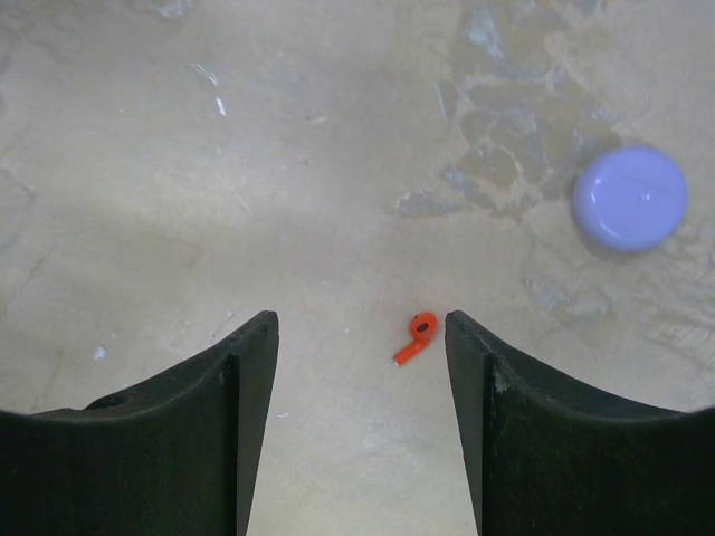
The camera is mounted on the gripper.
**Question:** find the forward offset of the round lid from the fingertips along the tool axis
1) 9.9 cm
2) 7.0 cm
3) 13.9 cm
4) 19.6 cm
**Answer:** 2)

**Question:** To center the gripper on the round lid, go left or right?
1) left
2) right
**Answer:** 2)

